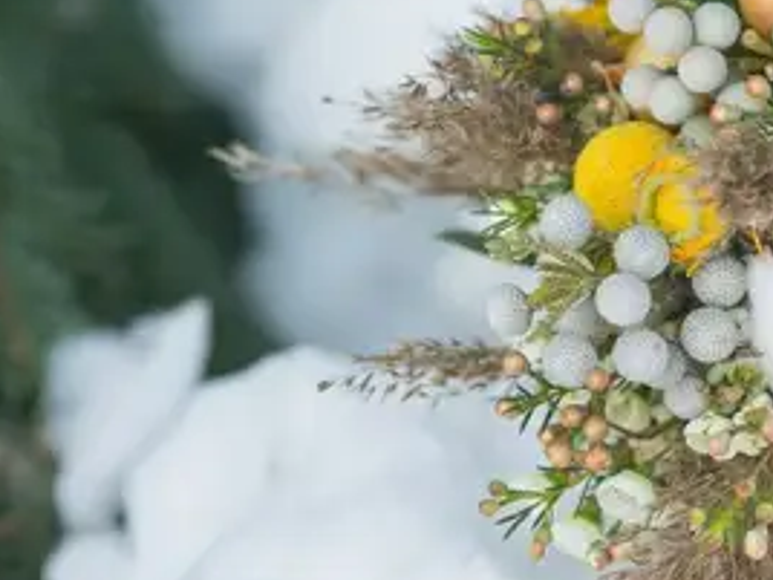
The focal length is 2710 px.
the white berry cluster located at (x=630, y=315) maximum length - 6.2 centimeters.
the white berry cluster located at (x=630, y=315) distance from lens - 64.9 centimeters.
